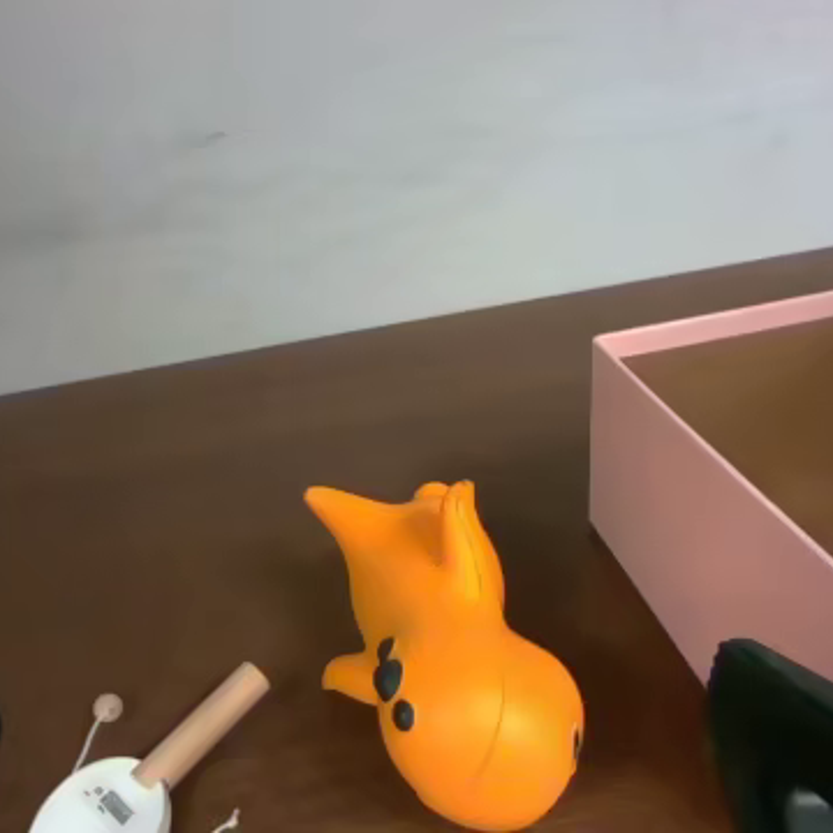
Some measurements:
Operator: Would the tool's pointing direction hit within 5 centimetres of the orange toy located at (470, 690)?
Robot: no
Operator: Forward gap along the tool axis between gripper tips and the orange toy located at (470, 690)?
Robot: Around 9.4 centimetres to go.
